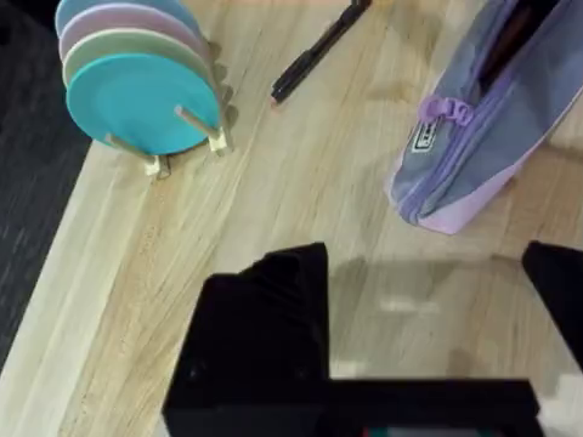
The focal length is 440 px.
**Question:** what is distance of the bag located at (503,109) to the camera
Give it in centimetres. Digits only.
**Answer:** 26.3

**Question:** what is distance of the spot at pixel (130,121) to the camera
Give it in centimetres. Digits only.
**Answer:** 38.1

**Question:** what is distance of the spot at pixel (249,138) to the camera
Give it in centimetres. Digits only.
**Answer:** 41.3

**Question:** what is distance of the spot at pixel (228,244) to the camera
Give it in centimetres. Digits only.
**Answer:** 39.6

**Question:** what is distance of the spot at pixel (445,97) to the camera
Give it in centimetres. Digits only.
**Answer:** 26.2

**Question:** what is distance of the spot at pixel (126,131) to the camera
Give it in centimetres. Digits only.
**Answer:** 38.9

